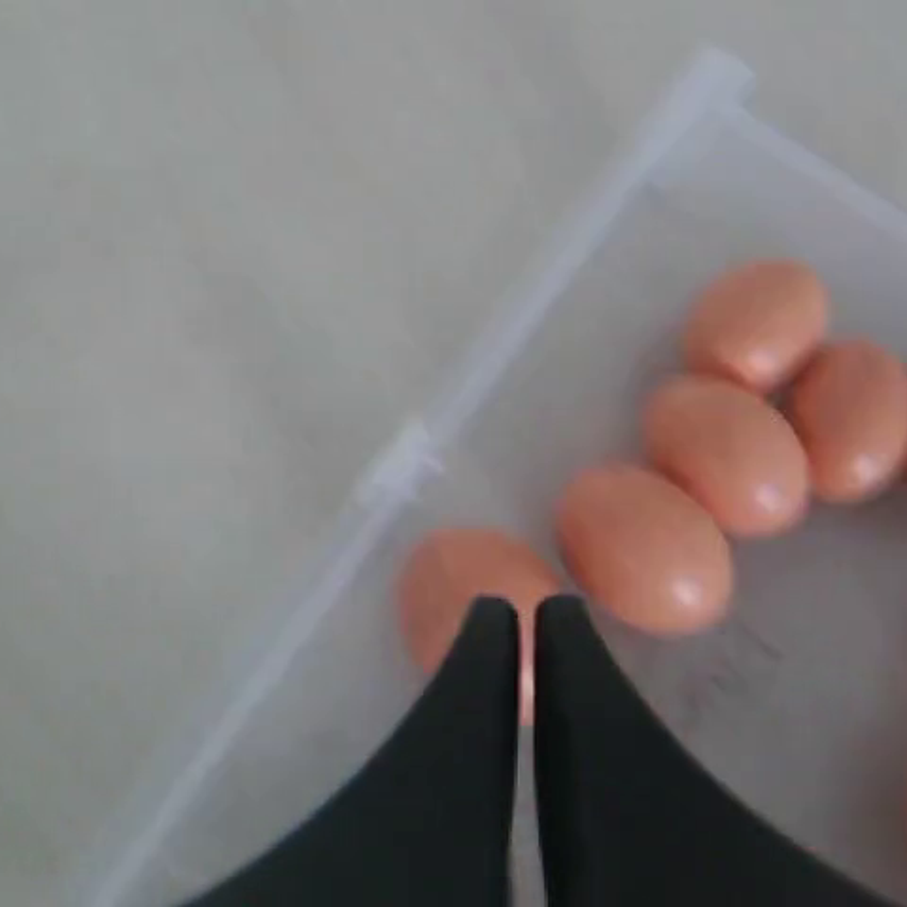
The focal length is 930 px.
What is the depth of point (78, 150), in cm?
31.5
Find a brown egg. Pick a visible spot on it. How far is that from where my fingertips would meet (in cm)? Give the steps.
Where the fingertips would meet: at (537, 660), depth ~ 12.0 cm
Brown egg: at (643, 547), depth ~ 25.7 cm
Forward = object depth - fingertip depth = 25.7 - 12.0 = 13.7 cm
Right of the fingertips ~ 2.9 cm
Down from the fingertips ~ 0.5 cm
Straight-line distance = sqrt(forward**2 + right**2 + down**2) = sqrt(13.7**2 + 2.9**2 + 0.5**2) = 14.0 cm
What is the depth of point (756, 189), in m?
0.385
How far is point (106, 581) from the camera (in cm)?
25.9
